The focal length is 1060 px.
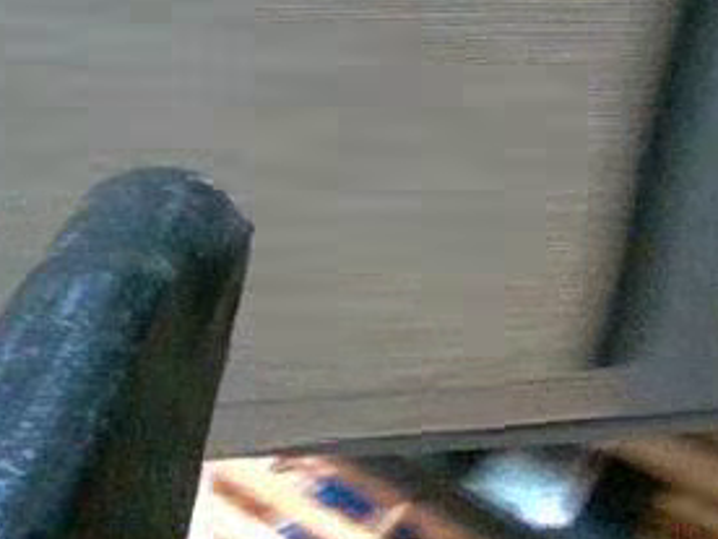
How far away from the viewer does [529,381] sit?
0.302 meters

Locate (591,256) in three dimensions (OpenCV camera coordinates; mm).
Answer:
(62, -4, 279)

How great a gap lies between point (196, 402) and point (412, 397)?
0.215 m

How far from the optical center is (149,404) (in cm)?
7.3

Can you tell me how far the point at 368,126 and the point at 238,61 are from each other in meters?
0.035

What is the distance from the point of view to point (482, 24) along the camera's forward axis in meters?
0.236

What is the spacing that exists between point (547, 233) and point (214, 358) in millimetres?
191

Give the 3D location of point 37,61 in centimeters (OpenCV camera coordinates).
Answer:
(-7.0, -4.5, 22.9)

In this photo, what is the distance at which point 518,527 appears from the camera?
22.00 inches

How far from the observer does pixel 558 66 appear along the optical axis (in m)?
0.245

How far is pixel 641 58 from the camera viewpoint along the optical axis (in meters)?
0.247

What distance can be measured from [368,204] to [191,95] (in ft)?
0.170

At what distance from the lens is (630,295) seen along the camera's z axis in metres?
0.289

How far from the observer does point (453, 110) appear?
9.76 inches

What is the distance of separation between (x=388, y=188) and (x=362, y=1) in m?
0.049

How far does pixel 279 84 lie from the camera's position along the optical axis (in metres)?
0.238

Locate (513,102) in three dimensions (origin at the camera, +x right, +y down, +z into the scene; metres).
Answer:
(0.037, -0.040, 0.249)
